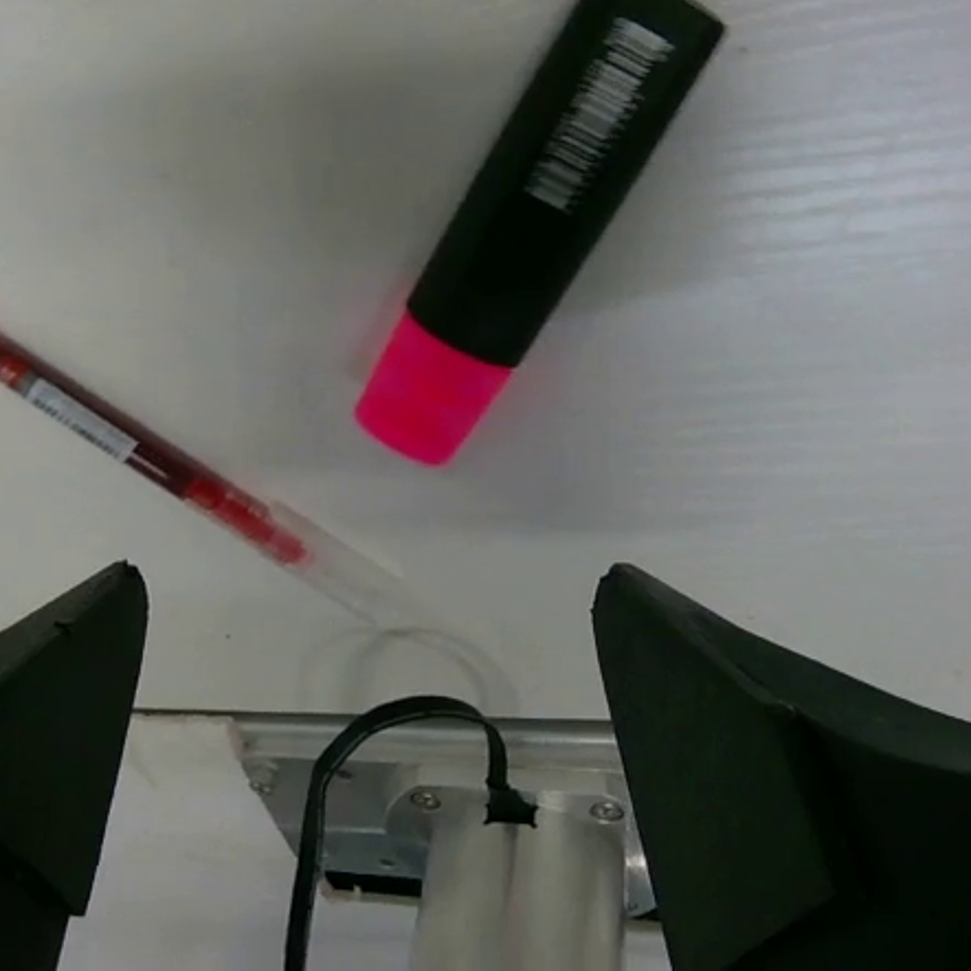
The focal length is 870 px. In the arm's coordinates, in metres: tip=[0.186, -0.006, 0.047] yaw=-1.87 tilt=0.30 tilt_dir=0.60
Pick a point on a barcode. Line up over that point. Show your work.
Barcode: at (605, 102)
Where the gripper would land: (425, 411)
Gap right in the picture ~ 0.028 m
Gap up in the picture ~ 0.065 m
Picture right, in the arm's axes = (cos(yaw), sin(yaw)) = (cos(-1.87), sin(-1.87)) = (-0.295, -0.956)
Picture up, in the arm's axes = (-sin(yaw), cos(yaw)) = (0.956, -0.295)
Move = gap right * picture right + gap up * picture up = 0.028 * (-0.295, -0.956) + 0.065 * (0.956, -0.295) = (0.054, -0.046) m
New position = tip + move = (0.186, -0.006) + (0.054, -0.046) = (0.240, -0.052) m
Length of the move = sqrt(0.054**2 + (-0.046)**2) = 0.071 m
Lined up before the move (within 0.02 m)? 0.071 >= 0.02, so no
